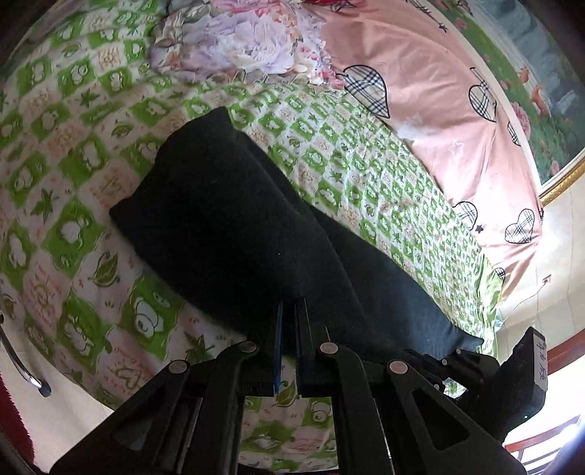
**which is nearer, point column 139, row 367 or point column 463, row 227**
point column 139, row 367

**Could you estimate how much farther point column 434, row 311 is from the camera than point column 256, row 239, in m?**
about 0.171 metres

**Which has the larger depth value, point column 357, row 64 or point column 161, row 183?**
point column 357, row 64

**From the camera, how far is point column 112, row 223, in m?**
about 0.125 metres

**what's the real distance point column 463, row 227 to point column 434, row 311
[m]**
about 0.542 metres

